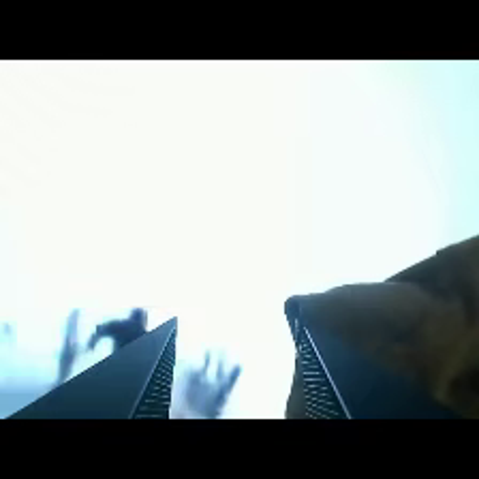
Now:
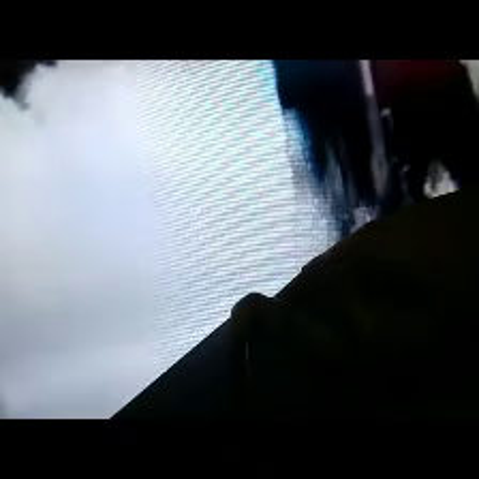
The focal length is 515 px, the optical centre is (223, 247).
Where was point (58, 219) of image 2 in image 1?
[230, 130]
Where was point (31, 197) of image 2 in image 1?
[210, 104]
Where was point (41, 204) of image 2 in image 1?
[218, 113]
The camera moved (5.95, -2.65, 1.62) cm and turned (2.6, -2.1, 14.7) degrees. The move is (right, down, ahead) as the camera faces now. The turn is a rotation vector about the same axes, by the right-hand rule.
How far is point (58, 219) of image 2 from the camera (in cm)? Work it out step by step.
Same point in image 1: (230, 130)
Lens distortion: small
Without the rotation = (230, 130) rotated by (-2.6, 2.1, -14.7) degrees = (222, 154)
Shift in x = 222 − 58 = 164 px
Pixels from centre = 222 − 223 = -1 px
Depth = (focal length × move right − pixels from centre × move ahead) ÷ shift = (515 × 5.95 − (-1) × 1.62) ÷ 164 = (3064.25 − (-1.62)) ÷ 164 = 3065.87 ÷ 164 = 18.7 cm
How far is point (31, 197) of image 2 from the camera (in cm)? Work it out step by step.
Same point in image 1: (210, 104)
Lens distortion: small
Without the rotation = (210, 104) rotated by (-2.6, 2.1, -14.7) degrees = (196, 134)
Shift in x = 196 − 31 = 165 px
Pixels from centre = 196 − 223 = -27 px
Depth = (focal length × move right − pixels from centre × move ahead) ÷ shift = (515 × 5.95 − (-27) × 1.62) ÷ 165 = (3064.25 − (-43.74)) ÷ 165 = 3107.99 ÷ 165 = 18.8 cm
